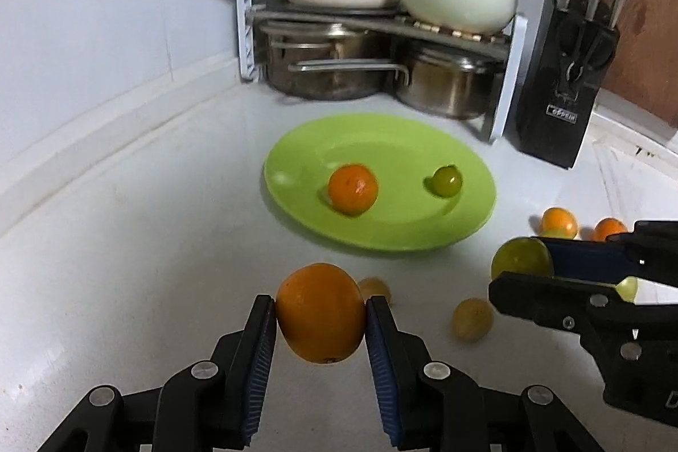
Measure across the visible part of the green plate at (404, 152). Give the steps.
Physical size ≈ 21.4 cm
Opposite edges: (266, 159), (493, 205)
Size in the image = sqrt((493 - 266)^2 + (205 - 159)^2) = 232 px
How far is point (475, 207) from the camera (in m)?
0.28
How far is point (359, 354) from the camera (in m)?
0.20
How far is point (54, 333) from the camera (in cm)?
19.4
